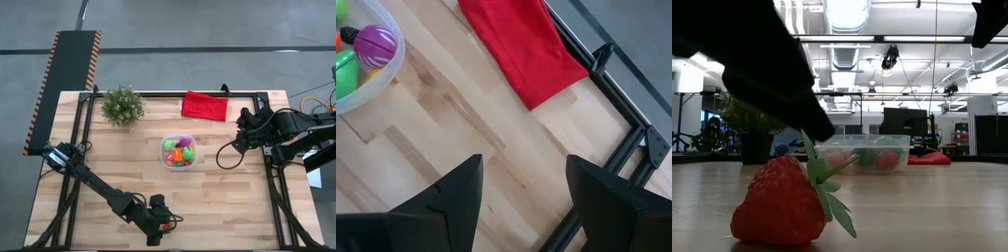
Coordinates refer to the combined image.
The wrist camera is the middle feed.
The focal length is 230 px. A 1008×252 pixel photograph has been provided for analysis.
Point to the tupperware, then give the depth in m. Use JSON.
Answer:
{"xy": [353, 98], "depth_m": 0.271}

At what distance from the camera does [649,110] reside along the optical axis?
1.658 meters

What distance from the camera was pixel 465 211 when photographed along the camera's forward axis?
74 millimetres

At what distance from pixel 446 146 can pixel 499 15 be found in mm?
237

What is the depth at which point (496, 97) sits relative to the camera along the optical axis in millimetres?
366

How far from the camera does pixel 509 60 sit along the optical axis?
380 mm

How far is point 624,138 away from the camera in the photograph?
41.1 cm

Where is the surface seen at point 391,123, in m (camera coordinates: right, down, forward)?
(-0.154, -0.003, 0.316)

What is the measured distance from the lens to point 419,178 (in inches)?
12.21

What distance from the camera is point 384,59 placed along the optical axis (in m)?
0.295

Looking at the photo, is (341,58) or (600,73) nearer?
(341,58)

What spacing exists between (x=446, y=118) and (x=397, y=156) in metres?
0.083

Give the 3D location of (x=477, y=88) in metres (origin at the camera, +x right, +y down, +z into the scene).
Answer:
(-0.042, -0.060, 0.361)

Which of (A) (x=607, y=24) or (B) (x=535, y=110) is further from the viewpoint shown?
(A) (x=607, y=24)

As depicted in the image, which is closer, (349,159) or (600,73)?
(349,159)

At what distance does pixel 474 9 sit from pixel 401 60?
0.149m

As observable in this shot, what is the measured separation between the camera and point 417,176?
31.0 centimetres

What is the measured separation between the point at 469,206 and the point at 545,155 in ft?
0.981
